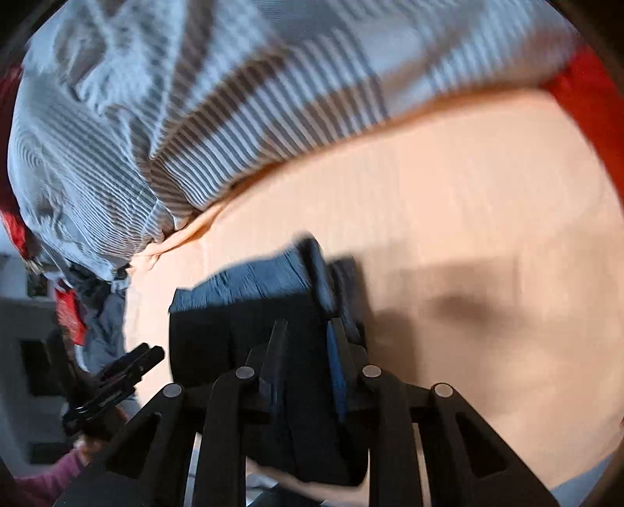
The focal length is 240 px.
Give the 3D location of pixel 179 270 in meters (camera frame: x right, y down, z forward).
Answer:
(-0.261, 0.019, 0.427)

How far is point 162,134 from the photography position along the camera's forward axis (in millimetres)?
204

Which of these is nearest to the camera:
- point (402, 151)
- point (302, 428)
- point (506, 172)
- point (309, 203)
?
point (302, 428)

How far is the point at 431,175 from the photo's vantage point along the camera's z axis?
0.198 meters

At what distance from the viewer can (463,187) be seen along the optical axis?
17.8 cm

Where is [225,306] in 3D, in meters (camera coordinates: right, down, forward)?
(-0.081, 0.044, 0.214)

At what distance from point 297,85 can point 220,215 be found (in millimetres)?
253

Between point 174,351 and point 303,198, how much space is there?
24.8 cm

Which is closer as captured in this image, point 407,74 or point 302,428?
point 302,428

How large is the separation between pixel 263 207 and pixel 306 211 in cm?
7.5

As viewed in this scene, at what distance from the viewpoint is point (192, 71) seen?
0.148m

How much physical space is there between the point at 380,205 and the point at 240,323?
171 millimetres

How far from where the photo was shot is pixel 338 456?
0.360 feet

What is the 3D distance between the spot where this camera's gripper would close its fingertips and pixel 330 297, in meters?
0.038

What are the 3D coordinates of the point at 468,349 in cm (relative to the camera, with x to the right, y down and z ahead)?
(12.7, 7.1, 15.2)

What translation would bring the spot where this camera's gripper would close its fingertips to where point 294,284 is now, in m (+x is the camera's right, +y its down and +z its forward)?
(-0.013, -0.019, 0.047)

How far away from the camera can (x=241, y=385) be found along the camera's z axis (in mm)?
66

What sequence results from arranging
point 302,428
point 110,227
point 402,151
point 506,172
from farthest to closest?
1. point 110,227
2. point 402,151
3. point 506,172
4. point 302,428

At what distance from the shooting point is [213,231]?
383mm

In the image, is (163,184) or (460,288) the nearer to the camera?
(460,288)

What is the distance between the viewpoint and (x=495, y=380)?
13.1 cm

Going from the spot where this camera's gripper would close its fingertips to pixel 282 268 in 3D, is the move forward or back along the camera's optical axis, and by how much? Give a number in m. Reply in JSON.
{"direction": "forward", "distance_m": 0.057}

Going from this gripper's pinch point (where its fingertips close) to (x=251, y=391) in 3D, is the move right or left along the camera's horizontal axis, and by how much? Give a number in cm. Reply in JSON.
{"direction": "left", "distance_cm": 2.0}

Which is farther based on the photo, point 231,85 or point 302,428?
point 231,85

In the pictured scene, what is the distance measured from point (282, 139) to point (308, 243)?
0.475ft

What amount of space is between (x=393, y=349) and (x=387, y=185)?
15.6 centimetres

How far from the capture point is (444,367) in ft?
0.524
